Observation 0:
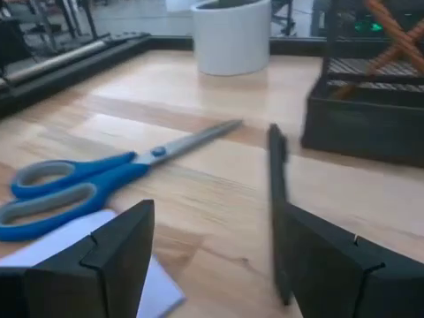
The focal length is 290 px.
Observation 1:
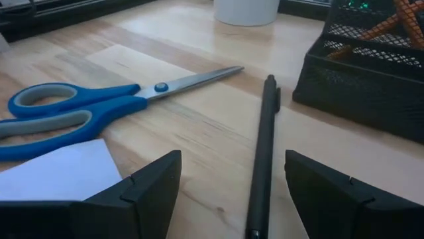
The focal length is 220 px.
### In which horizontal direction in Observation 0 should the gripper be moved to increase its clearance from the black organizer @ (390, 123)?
left

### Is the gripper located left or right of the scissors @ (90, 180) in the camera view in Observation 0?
right

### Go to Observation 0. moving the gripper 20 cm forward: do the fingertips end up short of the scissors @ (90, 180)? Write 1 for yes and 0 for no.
0

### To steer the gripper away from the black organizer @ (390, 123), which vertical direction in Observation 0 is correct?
down

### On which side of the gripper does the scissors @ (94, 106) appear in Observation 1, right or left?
left

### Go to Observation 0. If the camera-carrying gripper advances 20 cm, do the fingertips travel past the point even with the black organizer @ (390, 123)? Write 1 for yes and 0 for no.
1

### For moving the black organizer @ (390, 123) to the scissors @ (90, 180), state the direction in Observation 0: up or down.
down

